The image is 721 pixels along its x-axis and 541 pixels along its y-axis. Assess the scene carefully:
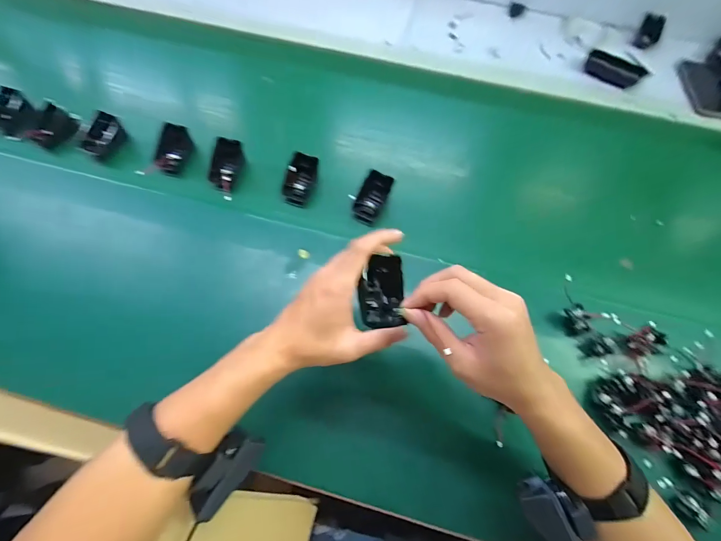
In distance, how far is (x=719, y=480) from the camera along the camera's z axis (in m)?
0.343

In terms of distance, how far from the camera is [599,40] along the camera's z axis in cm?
72.2

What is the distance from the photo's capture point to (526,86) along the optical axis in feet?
2.222

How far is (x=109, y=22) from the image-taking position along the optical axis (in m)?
1.218

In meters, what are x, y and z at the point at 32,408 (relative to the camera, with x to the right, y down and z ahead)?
(-0.362, 0.152, 0.364)

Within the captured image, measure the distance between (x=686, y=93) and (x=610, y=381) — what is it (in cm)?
72.9

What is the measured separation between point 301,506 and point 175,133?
54.9cm

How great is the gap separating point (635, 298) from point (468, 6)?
3.296 ft

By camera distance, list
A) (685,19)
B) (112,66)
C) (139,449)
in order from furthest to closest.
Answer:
(112,66)
(685,19)
(139,449)

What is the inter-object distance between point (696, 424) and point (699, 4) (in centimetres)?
102.2

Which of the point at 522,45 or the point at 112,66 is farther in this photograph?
the point at 112,66

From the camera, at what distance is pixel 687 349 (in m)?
0.407

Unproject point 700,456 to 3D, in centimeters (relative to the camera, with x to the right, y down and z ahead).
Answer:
(36.0, 19.8, 34.9)

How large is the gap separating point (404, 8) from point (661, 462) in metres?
0.896

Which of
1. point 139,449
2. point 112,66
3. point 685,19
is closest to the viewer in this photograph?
point 139,449

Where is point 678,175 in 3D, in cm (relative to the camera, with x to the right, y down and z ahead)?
(91.5, -27.2, 94.7)

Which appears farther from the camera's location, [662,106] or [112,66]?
[112,66]

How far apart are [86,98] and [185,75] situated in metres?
0.390

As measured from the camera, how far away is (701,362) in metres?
0.403

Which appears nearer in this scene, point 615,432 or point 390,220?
point 615,432

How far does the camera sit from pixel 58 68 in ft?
3.953

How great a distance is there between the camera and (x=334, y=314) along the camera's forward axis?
0.275 m

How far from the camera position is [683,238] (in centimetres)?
85.5
